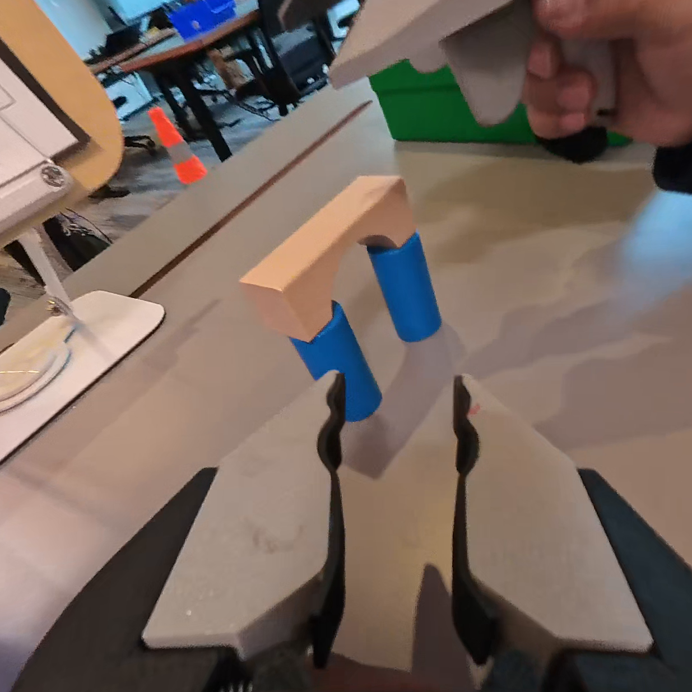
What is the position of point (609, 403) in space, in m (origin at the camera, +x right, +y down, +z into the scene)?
(0.124, 0.028, 0.195)

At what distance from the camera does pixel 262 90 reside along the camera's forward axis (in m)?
3.071

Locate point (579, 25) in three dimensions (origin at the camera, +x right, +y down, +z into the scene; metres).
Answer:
(0.086, -0.112, 0.174)

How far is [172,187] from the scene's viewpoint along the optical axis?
3.966 m

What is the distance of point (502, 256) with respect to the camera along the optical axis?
314 mm

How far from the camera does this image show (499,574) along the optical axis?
0.064 metres

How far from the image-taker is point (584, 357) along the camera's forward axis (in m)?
0.221

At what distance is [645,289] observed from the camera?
0.241 meters

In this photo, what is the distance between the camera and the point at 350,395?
23.6 cm

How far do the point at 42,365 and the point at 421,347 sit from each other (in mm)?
328

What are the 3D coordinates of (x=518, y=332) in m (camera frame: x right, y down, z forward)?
(0.101, -0.005, 0.252)

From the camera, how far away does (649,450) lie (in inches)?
6.72

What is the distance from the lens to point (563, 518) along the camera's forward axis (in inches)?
2.89

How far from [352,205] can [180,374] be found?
19.6 centimetres
